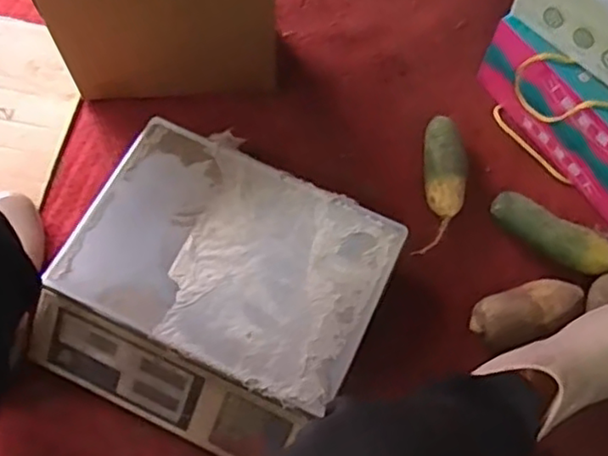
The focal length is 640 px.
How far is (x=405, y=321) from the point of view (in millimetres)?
774

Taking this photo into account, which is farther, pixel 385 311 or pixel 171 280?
pixel 385 311

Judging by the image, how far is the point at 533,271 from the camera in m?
0.795

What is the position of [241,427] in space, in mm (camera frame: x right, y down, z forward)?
(-65, 212, 707)

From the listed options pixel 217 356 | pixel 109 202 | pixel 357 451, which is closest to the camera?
pixel 357 451

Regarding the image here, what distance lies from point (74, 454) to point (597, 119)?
715 mm

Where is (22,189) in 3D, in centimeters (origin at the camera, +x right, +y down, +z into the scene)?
(-35.6, -5.0, 84.7)

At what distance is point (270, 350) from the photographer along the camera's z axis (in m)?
0.678

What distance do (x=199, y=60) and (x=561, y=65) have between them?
0.450 meters

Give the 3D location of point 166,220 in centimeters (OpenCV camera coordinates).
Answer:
(-15.3, -0.9, 73.5)

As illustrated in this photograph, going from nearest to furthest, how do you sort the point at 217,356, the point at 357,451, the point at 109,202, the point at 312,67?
the point at 357,451, the point at 217,356, the point at 109,202, the point at 312,67

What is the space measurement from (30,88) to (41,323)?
35.2cm

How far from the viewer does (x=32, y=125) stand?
88.5 cm

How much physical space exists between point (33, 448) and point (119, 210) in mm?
274

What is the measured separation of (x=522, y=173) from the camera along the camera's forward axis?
0.874 metres

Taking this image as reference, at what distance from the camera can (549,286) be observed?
0.765m

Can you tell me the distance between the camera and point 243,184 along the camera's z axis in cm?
75.1

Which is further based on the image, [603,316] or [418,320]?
[418,320]

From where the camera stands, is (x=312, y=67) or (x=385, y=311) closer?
(x=385, y=311)

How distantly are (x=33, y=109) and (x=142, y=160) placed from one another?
9.87 inches

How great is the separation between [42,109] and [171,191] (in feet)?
0.950

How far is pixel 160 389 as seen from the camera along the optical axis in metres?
0.726

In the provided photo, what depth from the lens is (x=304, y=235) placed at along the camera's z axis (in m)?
0.727
